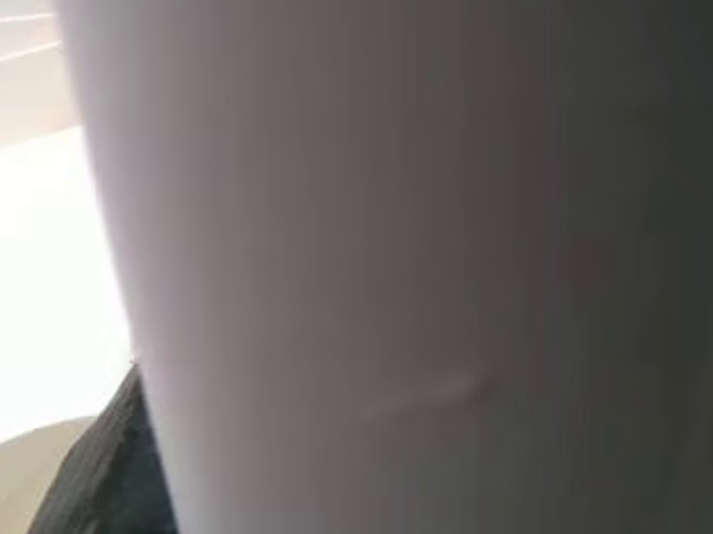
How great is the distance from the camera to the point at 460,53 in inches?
1.77

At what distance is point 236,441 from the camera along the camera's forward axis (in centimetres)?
6.2

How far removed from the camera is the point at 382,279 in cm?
5.2

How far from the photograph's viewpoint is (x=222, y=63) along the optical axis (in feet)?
0.17

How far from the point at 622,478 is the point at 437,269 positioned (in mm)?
20

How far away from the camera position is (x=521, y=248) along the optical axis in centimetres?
4.9

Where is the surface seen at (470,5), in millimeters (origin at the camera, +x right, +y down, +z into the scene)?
(6, -14, 44)

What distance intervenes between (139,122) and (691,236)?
3.9cm

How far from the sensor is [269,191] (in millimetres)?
53

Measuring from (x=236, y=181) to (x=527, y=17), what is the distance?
0.072ft

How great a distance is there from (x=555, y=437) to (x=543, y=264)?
0.01 meters

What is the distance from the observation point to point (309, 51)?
48 millimetres

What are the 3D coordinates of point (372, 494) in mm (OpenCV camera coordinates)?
(1, 16, 59)

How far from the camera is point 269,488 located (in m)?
0.06

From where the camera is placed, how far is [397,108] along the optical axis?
4.7 centimetres

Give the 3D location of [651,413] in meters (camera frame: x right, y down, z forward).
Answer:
(0.019, 0.009, 0.054)
